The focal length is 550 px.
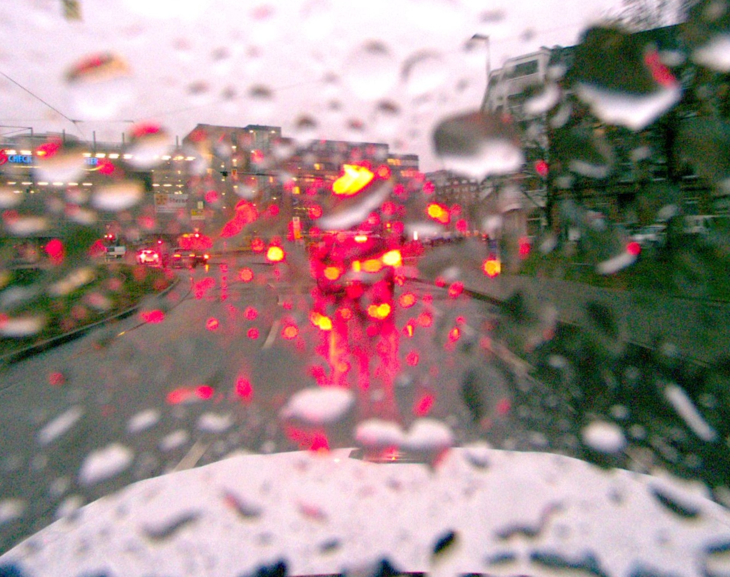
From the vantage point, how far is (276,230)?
47.3 m

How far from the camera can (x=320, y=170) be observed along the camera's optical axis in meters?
47.0

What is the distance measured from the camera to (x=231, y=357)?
7765 millimetres

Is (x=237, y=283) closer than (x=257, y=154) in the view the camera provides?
No

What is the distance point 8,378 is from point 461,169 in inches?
908

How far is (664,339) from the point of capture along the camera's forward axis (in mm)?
7329

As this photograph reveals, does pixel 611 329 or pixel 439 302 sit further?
pixel 439 302

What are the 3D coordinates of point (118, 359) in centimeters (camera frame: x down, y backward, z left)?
(92, -769, 333)

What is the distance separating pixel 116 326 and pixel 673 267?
1503cm

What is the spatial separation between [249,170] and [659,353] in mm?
27470

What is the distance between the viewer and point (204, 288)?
223ft

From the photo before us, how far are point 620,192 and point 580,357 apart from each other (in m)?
44.8

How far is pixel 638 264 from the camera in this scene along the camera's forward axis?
18.5 meters

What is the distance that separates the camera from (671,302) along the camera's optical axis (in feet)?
33.5

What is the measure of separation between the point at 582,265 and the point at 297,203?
101 ft

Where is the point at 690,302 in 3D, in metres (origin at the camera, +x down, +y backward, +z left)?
(0.24, -9.96, -6.03)

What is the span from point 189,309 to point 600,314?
63068 millimetres

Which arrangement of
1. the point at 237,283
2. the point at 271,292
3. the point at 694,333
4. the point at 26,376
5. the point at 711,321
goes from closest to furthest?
the point at 26,376 < the point at 694,333 < the point at 711,321 < the point at 271,292 < the point at 237,283

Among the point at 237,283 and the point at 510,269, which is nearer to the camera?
the point at 510,269

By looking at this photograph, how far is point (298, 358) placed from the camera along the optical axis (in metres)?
7.51

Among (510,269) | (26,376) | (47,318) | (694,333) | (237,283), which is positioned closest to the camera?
(26,376)

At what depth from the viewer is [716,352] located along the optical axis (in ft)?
21.1

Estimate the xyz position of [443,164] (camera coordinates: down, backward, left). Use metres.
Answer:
(-6.36, -27.63, -4.07)
